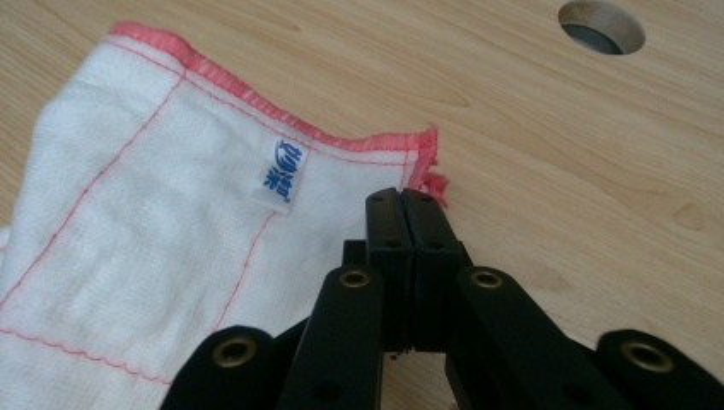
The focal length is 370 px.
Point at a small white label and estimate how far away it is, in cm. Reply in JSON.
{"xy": [275, 192], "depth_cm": 14.3}
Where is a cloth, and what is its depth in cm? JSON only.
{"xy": [190, 205], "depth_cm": 13.0}
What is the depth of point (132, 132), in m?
0.140
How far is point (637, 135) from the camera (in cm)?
17.8
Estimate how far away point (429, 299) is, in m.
0.078
